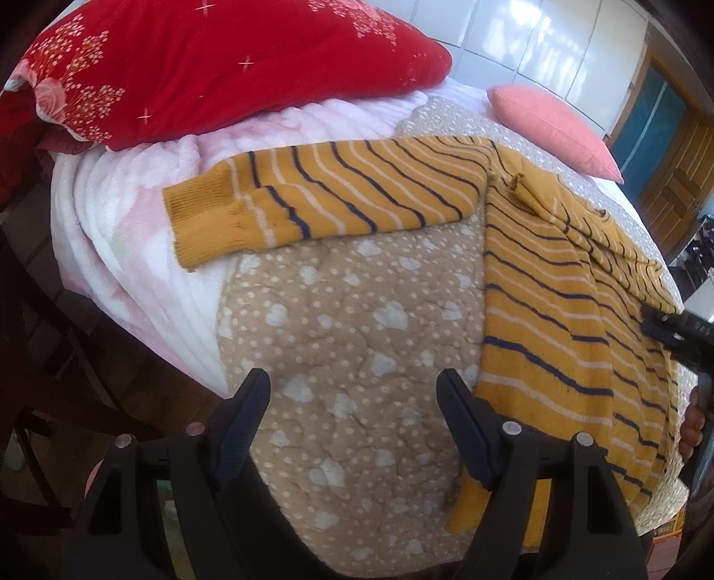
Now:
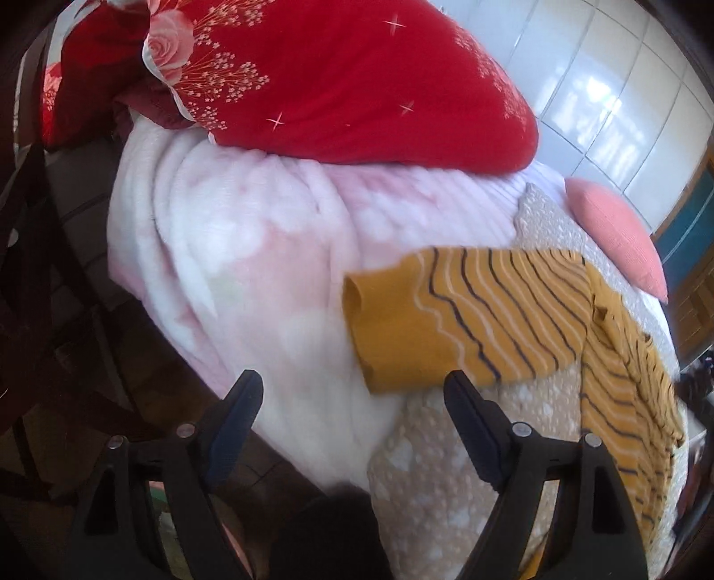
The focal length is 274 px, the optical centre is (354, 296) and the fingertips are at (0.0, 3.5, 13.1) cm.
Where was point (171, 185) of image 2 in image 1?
[84, 194]
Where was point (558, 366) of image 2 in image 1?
[425, 221]
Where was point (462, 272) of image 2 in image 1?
[296, 166]
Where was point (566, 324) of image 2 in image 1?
[444, 187]
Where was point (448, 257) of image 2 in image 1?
[272, 156]
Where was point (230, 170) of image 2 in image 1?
[119, 165]
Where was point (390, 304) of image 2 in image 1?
[198, 203]
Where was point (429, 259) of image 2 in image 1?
[243, 160]
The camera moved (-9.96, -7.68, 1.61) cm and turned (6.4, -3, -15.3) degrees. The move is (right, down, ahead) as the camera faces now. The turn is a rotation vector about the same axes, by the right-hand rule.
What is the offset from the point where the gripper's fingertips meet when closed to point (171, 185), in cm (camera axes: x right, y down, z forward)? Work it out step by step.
In image 1: (84, 194)
Lens distortion: too large to triangulate
Estimated depth: about 21.3 cm
Right of the camera: about -18.5 cm
Down from the camera: about -11.2 cm
Offset = (right, down, depth) - fingertips = (-18.5, -11.2, 21.3) - (0.0, 3.5, 13.1) = (-18.5, -14.7, 8.2) cm
Would the fingertips close on that exact spot? no
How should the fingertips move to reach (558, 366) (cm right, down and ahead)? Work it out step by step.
In image 1: (425, 221)
Lens distortion: too large to triangulate
Estimated depth: about 18.0 cm
Right of the camera: about 17.4 cm
Down from the camera: about 5.9 cm
Offset = (right, down, depth) - fingertips = (17.4, 5.9, 18.0) - (0.0, 3.5, 13.1) = (17.4, 2.4, 4.9) cm
Would the fingertips close on that exact spot? no
